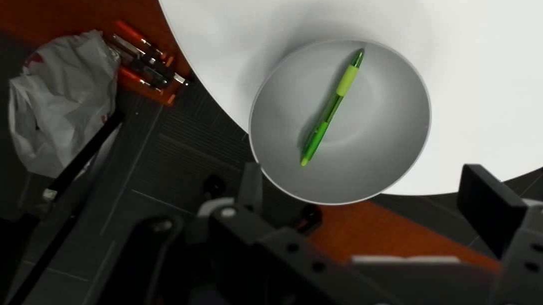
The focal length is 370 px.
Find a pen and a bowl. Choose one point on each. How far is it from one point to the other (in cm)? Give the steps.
Pen: at (332, 107), depth ≈ 36.8 cm
Bowl: at (383, 150), depth ≈ 38.9 cm
Difference in the image plane ≈ 7.2 cm
Depth difference = 38.9 - 36.8 = 2.1 cm
Straight-line distance = √(difference in the image plane² + depth difference²) = √(7.2² + 2.1²) = 7.5 cm
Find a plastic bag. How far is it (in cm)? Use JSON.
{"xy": [63, 105], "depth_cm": 86.8}
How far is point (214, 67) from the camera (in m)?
0.368
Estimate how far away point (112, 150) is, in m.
1.218
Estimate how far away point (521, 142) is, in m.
0.439
